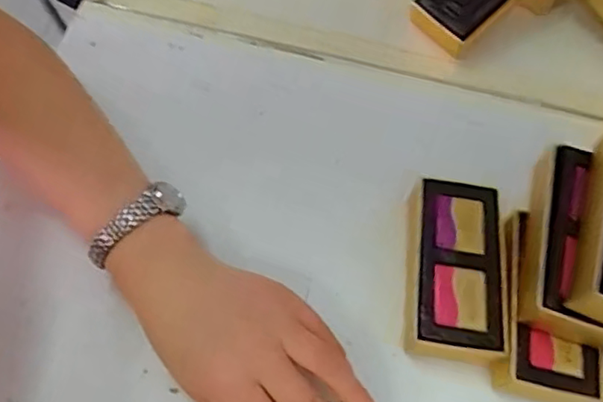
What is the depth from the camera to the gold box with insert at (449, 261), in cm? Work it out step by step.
Edge pixels: (460, 183), (455, 360)
Actual size across the view ~ 11.6 cm
Size in the image = sqrt((460 - 455)**2 + (360 - 183)**2) = 177 px
Focal length ~ 590 px
Depth = focal length * actual size / size in the image = 590 * 11.6 / 177 = 38.7 cm
